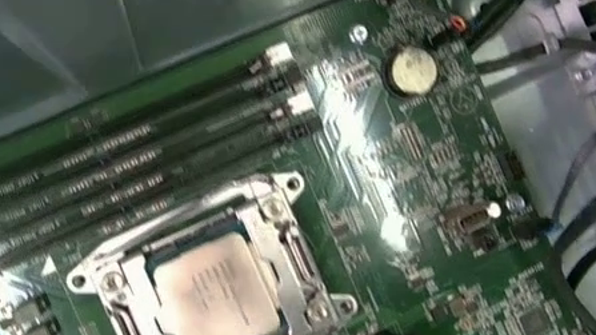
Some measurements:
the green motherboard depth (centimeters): 22.7
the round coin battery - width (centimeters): 2.3
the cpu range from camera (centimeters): 20.7
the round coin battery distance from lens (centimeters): 22.1
